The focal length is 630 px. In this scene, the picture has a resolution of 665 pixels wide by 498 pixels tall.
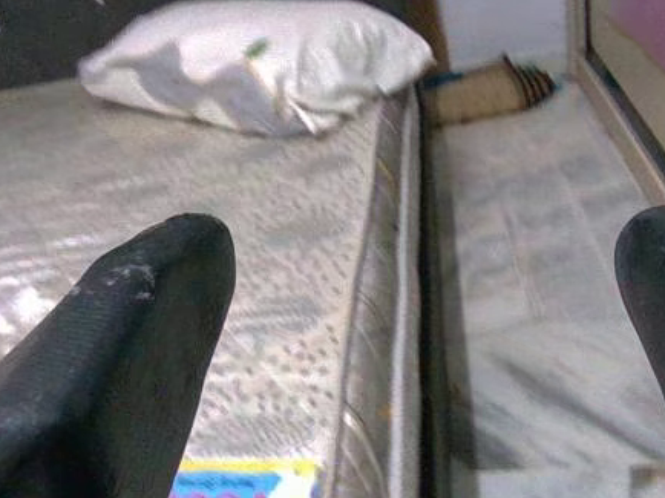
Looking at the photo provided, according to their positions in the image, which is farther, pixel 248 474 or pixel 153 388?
pixel 248 474

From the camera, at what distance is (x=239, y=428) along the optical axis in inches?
20.96

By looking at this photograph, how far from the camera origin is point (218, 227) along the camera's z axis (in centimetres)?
10.3

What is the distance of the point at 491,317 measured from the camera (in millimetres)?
1069

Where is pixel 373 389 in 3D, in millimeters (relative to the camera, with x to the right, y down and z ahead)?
(37, 126, 567)

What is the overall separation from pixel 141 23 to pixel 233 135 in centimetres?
35.2

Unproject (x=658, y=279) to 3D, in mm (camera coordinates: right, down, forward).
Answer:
(46, 5, 85)

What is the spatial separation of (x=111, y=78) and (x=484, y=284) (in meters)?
0.784

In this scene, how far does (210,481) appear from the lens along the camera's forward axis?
0.498 m

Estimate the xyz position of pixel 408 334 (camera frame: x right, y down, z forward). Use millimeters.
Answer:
(83, 92, 674)

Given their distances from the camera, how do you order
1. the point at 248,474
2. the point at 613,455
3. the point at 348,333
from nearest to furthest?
the point at 248,474, the point at 348,333, the point at 613,455

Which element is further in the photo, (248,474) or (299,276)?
(299,276)

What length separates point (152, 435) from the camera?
0.075 m

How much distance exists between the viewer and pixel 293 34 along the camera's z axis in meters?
0.963

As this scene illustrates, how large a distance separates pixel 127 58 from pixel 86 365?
46.33 inches

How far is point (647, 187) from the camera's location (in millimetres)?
1195

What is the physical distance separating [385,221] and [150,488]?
0.698 metres

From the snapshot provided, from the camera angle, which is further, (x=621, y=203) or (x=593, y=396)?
(x=621, y=203)

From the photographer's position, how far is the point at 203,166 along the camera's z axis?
954 millimetres

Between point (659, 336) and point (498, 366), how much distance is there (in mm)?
943

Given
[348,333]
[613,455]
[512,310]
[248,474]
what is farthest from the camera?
[512,310]

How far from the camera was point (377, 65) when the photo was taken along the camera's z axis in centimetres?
98.8

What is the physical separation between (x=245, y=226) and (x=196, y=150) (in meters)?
0.266
